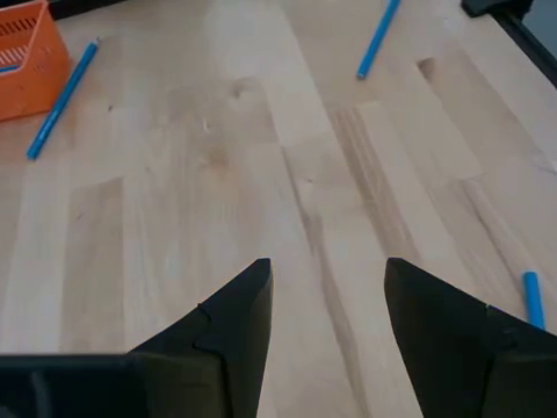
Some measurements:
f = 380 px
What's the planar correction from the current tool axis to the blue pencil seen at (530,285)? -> Go 134 millimeters right and 66 millimeters down.
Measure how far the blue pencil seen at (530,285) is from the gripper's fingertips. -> Close to 184 millimeters.
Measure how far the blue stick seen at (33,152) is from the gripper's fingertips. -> Close to 367 millimeters.
